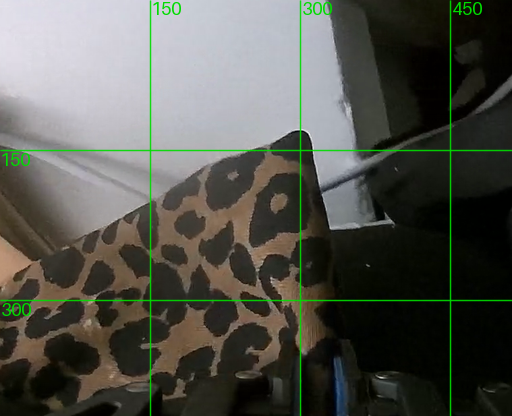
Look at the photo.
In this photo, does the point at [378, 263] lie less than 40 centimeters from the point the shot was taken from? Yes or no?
Yes

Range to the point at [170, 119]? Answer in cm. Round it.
24 centimeters

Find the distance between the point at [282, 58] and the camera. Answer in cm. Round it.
21 centimeters

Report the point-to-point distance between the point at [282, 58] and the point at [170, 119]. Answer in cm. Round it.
6 centimeters

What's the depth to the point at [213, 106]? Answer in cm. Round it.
23 centimeters

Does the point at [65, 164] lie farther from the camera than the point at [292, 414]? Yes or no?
Yes

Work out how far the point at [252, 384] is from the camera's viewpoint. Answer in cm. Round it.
9 centimeters

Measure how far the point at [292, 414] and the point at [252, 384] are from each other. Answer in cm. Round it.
1 centimeter

